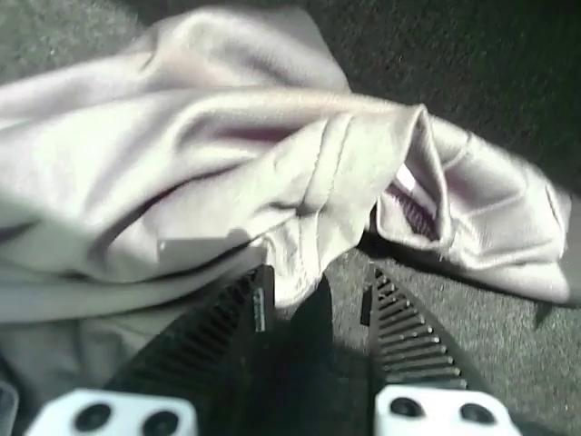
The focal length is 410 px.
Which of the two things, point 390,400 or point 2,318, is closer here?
point 390,400

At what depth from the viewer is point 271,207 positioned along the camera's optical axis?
155mm

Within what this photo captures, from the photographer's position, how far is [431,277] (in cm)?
18.8

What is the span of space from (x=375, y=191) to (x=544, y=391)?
0.146 metres

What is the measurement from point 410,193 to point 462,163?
0.88 inches

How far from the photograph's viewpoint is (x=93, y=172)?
5.83 inches

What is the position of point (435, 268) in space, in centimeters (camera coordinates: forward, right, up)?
(18.3, 6.1, -2.2)

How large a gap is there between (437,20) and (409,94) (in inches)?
1.17

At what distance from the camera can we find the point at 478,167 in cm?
16.0

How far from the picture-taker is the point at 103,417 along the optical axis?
0.246ft

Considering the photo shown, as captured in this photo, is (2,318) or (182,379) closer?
(182,379)

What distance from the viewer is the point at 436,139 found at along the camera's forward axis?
0.156 meters

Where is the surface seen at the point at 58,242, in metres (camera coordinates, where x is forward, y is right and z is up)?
(0.149, -0.088, -0.009)

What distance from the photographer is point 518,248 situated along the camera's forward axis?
169 mm

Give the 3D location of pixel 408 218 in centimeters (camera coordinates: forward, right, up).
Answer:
(16.8, 4.4, 0.0)

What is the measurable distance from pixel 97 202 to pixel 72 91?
4.6 cm

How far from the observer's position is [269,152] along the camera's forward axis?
0.152 meters

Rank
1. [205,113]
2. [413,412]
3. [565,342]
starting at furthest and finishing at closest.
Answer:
[565,342], [205,113], [413,412]

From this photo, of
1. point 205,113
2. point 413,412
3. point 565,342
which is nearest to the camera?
point 413,412

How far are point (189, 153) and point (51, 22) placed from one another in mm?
76

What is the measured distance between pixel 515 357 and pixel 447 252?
7.9cm

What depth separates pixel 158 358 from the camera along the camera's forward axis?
9.2 centimetres

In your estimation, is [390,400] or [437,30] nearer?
[390,400]
